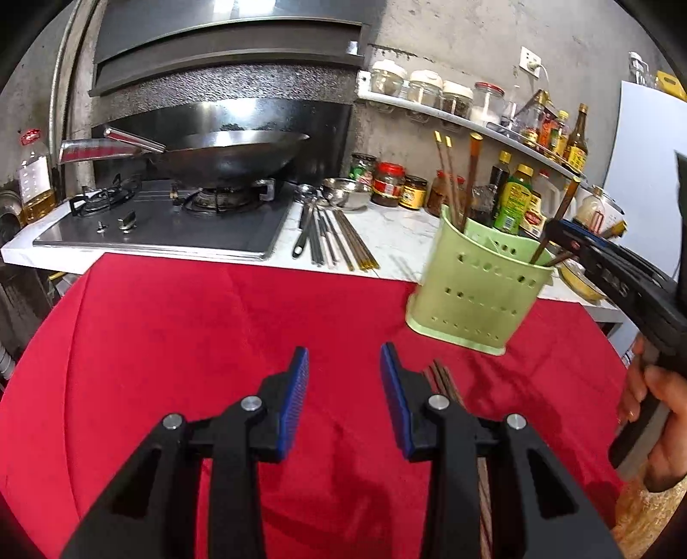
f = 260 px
Operator: Is the separation between the gas stove near [172, 219] and the camera under 7 inches?
Robot: no
Operator: The wok near [228, 157] or the light green perforated utensil holder near [477, 286]: which one is farther away from the camera?
Robot: the wok
Operator: What's the straight distance from the gas stove near [172, 219] over to the red cloth near [215, 344]?
Robot: roughly 13 inches
Operator: Please report the distance between the lens and the spot at [565, 241].
Robot: roughly 6 inches
Operator: Which is the far one, the spot at [424, 276] or the red cloth near [215, 344]?
Robot: the spot at [424, 276]
